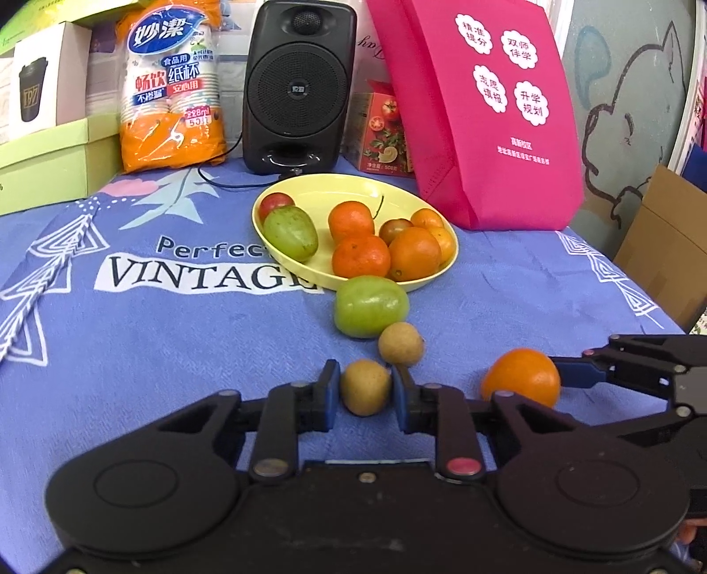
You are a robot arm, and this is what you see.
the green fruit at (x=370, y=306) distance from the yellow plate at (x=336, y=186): 210 mm
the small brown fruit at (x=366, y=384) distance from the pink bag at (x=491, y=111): 369 mm
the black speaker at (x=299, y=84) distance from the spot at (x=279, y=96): 27 mm
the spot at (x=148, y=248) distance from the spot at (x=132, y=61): 283 mm
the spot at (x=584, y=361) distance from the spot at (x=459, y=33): 416 mm
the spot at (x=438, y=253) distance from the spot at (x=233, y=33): 434 mm
